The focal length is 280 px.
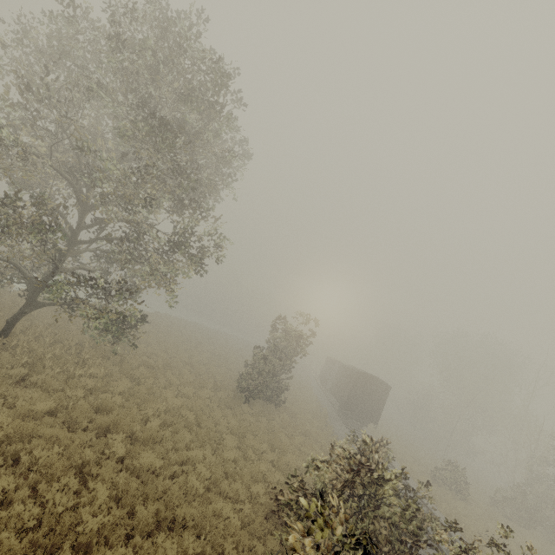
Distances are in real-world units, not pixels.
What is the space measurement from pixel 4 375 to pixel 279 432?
1249 centimetres

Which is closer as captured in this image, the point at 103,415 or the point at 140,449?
the point at 140,449

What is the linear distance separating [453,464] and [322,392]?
18.9 meters

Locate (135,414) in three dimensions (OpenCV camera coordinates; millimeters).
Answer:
(-5505, 5336, 10773)

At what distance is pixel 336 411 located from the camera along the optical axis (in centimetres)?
2895

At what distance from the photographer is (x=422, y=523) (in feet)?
26.5

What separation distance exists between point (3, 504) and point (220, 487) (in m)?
5.48

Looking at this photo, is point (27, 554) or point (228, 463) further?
point (228, 463)

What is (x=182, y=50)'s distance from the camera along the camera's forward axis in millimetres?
9406

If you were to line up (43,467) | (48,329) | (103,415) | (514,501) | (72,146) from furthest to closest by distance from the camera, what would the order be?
(514,501), (48,329), (72,146), (103,415), (43,467)

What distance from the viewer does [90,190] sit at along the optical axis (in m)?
12.1

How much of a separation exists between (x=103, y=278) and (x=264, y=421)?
12.0m

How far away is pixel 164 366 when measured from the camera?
58.2 ft

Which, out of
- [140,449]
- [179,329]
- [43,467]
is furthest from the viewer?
[179,329]

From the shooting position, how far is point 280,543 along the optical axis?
26.9ft

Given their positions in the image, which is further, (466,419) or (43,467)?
(466,419)

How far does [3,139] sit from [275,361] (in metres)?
16.9

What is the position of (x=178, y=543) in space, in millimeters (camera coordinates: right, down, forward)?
(-2221, 5945, 6207)

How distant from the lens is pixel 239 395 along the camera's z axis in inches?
782

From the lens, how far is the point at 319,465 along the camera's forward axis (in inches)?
292
